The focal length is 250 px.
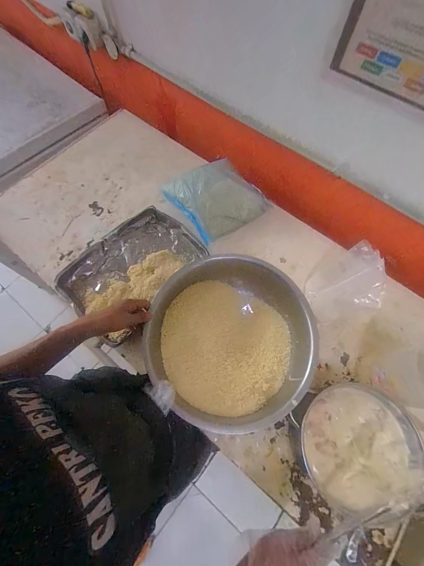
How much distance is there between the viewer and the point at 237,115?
847 millimetres

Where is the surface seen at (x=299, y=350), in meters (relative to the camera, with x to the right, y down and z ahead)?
(0.209, 0.161, 0.606)

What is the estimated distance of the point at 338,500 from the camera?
1.576 feet

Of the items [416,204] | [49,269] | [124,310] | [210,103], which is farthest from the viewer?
[210,103]

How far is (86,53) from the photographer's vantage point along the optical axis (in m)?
1.040

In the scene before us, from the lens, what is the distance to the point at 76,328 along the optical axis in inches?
19.51

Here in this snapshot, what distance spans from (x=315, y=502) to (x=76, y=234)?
38.06 inches

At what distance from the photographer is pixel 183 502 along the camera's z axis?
4.098 feet

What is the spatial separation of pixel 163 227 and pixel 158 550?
1.412 m

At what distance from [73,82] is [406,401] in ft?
5.531

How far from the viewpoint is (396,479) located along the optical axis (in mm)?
405

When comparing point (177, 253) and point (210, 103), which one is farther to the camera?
point (210, 103)

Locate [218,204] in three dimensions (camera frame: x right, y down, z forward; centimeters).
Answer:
(1.9, -24.1, 78.2)

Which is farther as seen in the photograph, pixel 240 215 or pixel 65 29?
pixel 65 29

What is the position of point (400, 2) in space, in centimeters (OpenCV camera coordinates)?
(31.7, -47.2, 42.9)

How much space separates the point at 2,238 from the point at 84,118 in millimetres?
598

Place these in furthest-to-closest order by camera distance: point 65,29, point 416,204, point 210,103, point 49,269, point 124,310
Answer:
point 65,29
point 210,103
point 49,269
point 416,204
point 124,310

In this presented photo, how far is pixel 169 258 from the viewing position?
29.76 inches

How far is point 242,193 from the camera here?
2.542 feet

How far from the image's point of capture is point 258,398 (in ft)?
1.897

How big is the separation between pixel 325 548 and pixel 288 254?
25.33 inches

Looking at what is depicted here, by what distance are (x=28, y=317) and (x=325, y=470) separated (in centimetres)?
195.9

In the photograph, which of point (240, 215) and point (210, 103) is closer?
point (240, 215)
